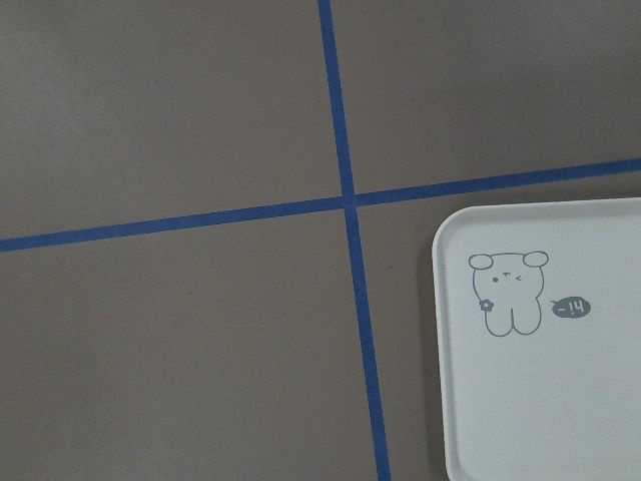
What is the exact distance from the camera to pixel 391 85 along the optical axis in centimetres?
37.1

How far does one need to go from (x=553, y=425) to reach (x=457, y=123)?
240 mm

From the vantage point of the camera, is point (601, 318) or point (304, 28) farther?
point (304, 28)

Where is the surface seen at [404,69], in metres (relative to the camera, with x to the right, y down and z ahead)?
(0.066, -0.139, 0.372)

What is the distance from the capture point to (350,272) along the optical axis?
0.363m

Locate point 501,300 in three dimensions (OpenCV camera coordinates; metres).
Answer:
(0.137, 0.043, 0.354)

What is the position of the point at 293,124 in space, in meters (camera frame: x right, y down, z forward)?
(-0.022, -0.095, 0.373)

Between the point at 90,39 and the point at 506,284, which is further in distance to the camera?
the point at 90,39

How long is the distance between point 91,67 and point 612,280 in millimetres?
445

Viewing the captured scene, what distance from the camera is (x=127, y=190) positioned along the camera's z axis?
0.375 meters

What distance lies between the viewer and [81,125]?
380mm

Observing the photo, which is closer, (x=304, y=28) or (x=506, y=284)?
(x=506, y=284)

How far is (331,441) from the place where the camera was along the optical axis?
0.355 meters

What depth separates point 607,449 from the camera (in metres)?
0.342

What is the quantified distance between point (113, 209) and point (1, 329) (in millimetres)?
132

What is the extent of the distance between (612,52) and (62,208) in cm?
45.6

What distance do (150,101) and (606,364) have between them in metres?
0.408

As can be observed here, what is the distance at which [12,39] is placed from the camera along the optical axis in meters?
0.387

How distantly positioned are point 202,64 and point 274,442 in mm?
305

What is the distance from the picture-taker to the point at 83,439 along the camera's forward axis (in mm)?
364

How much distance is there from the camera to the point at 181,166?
1.228ft
